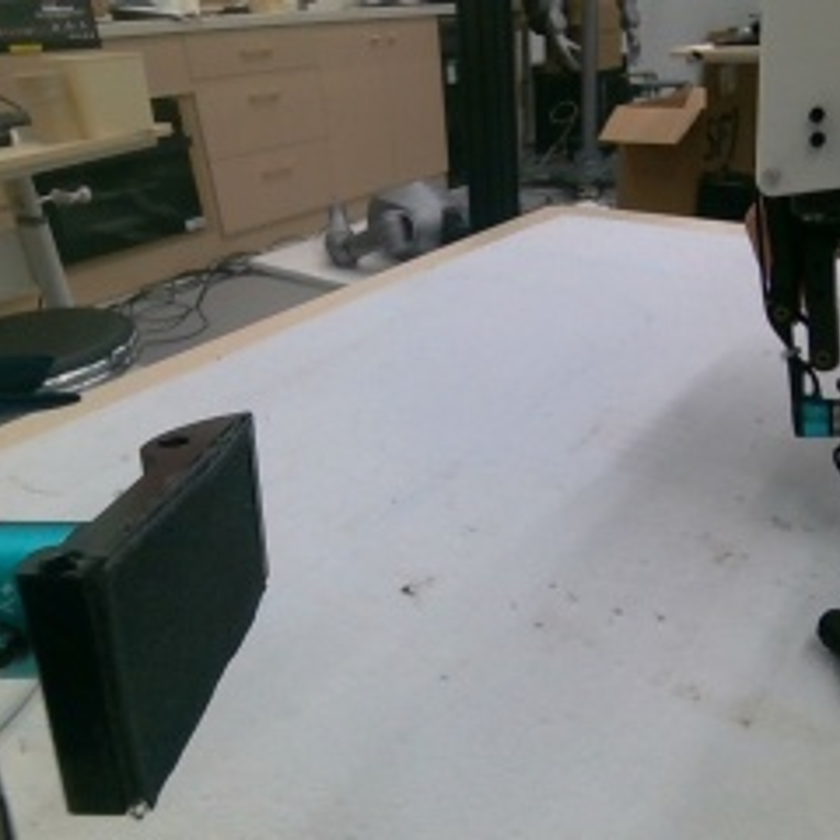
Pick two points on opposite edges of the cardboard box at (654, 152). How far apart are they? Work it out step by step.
Physical size ~ 24.8 cm
Opposite edges: (617, 152), (701, 152)
Apparent size = 701 - 617 = 84 px
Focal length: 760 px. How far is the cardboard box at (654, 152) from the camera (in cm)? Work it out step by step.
Distance = focal length * physical size / apparent size = 760 * 24.8 / 84 = 224.4 cm
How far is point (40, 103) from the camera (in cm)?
143.3
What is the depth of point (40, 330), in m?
1.18
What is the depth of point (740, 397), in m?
0.39
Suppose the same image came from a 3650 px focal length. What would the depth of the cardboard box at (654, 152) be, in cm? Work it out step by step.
Distance = focal length * physical size / apparent size = 3650 * 24.8 / 84 = 1077.6 cm
